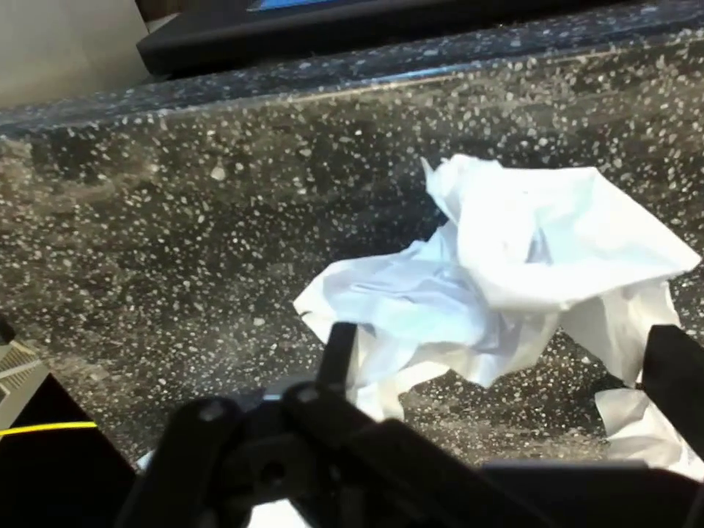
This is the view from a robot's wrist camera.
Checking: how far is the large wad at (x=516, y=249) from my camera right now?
14.6 cm
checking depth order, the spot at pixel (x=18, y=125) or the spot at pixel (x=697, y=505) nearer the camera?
the spot at pixel (x=697, y=505)
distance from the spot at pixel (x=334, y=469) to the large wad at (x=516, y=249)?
8.0 cm
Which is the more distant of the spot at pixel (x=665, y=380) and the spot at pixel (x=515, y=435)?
the spot at pixel (x=515, y=435)
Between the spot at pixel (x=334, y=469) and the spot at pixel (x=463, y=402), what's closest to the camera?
the spot at pixel (x=334, y=469)
